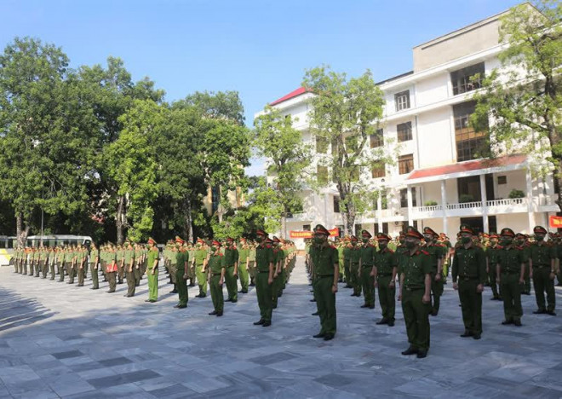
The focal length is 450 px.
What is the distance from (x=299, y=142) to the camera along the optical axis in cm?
3528

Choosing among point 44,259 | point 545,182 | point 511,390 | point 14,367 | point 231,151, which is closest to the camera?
point 511,390

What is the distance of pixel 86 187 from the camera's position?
38.9 metres

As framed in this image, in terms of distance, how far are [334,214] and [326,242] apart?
3459 centimetres

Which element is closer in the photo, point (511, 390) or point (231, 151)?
point (511, 390)

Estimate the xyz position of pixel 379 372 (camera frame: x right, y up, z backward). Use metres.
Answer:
(1.27, -2.24, -5.77)

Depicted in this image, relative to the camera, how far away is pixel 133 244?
1709cm

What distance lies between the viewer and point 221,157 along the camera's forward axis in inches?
1515

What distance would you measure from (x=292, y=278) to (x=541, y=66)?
1515 centimetres

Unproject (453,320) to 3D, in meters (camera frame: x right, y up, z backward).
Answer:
(3.63, -2.54, -9.41)

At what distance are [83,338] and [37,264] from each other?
20.4 metres

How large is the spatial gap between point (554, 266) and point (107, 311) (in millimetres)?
10651

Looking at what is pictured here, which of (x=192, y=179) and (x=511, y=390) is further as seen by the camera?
(x=192, y=179)

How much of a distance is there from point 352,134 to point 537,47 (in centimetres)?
1304

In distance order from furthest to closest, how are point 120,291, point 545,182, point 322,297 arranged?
point 545,182, point 120,291, point 322,297

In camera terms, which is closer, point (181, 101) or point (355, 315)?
point (355, 315)

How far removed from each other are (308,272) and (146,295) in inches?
335

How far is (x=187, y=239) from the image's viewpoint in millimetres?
43781

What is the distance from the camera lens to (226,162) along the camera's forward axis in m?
38.8

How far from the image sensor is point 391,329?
27.9ft

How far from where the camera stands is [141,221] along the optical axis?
34906 millimetres

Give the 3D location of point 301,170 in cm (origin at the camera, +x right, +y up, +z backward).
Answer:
(158, 225, -3522)

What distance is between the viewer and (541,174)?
21.8 m
